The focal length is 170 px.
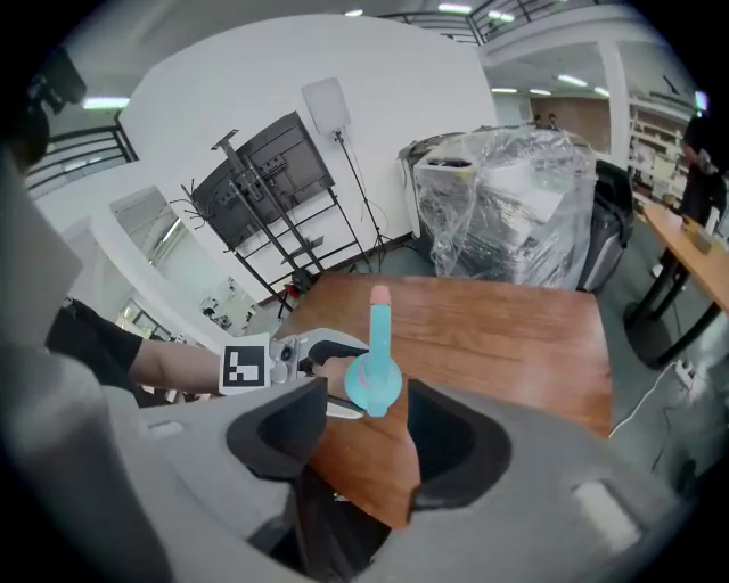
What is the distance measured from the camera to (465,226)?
41.1 cm

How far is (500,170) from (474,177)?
0.068 meters

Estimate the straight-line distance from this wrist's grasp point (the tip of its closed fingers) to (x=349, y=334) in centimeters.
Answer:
39.0

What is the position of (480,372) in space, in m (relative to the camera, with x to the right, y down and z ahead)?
(0.226, 0.160, 0.291)

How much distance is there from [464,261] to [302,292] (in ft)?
5.806

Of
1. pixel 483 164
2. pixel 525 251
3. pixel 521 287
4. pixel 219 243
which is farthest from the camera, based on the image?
pixel 219 243

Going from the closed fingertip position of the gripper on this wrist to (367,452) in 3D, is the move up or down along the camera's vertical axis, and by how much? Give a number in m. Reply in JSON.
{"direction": "down", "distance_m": 0.259}

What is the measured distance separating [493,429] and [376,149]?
5.590 feet

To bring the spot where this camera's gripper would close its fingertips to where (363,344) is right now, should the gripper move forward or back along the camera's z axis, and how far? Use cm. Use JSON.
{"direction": "forward", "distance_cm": 13.1}

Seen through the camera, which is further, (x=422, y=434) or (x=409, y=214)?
(x=409, y=214)

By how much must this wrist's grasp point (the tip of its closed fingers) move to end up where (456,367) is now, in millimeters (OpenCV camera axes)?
(193, 102, 213)

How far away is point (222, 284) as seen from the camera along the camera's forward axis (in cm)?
333.9

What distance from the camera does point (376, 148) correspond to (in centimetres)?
119.2

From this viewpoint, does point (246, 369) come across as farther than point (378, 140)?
No

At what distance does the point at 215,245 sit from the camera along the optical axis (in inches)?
59.71

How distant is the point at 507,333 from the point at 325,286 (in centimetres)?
64.3

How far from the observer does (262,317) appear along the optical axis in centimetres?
221.1

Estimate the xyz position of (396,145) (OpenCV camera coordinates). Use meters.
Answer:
(0.257, -1.271, 1.200)

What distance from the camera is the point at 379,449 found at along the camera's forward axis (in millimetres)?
263

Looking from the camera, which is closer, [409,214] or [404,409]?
[404,409]

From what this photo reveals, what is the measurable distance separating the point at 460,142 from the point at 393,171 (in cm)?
104.0

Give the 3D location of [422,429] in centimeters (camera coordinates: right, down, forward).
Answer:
(3.2, 7.9, 8.1)

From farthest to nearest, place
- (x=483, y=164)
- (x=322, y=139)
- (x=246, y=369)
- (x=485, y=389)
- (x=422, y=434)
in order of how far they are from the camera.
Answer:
(x=322, y=139) > (x=483, y=164) > (x=485, y=389) > (x=246, y=369) > (x=422, y=434)

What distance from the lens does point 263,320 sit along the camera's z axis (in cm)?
213.9

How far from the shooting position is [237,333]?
230.1 centimetres

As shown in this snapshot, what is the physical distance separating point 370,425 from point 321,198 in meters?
1.575

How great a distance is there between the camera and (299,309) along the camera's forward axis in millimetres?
675
